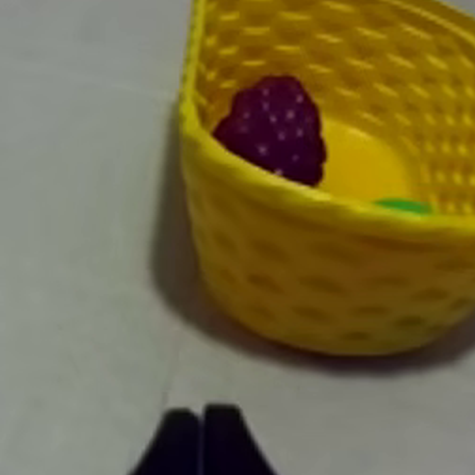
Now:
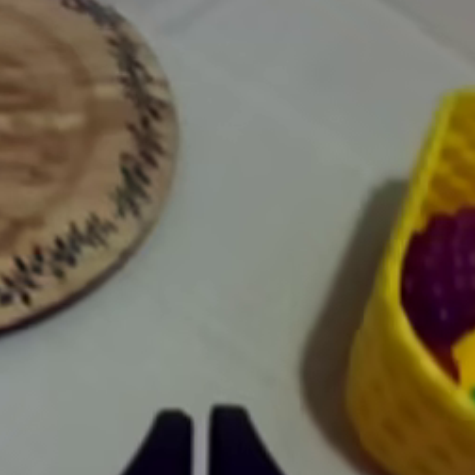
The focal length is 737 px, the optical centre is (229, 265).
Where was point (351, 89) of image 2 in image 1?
[124, 33]
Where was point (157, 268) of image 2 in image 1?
out of view
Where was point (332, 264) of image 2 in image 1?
[153, 179]
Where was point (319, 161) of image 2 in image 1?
[110, 98]
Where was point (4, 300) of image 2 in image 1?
out of view
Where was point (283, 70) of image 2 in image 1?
[52, 37]
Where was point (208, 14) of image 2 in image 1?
out of view
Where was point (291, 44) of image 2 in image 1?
[53, 15]
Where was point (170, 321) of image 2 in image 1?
[2, 278]
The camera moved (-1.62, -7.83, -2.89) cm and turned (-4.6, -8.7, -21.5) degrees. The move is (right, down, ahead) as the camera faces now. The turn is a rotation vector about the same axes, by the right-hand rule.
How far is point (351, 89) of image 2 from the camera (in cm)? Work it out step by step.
Same point in image 1: (124, 33)
Lens distortion: too large to triangulate
Depth: about 51.3 cm
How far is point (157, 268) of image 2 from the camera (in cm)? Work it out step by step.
Same point in image 1: out of view, so can't triangulate
Depth: about 38.3 cm
